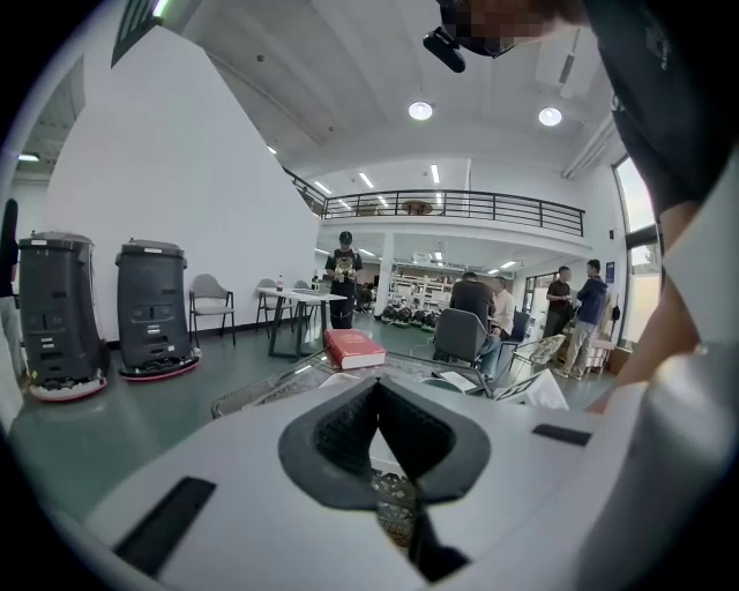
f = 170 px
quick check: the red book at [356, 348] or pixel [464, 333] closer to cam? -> the red book at [356, 348]
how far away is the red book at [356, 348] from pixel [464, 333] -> 108 centimetres
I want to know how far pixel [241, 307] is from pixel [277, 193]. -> 178 centimetres
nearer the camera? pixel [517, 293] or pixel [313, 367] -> pixel [313, 367]
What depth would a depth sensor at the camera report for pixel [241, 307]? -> 205 centimetres
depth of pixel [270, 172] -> 204 centimetres
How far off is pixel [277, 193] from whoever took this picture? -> 227 centimetres
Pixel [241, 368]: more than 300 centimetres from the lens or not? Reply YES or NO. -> NO
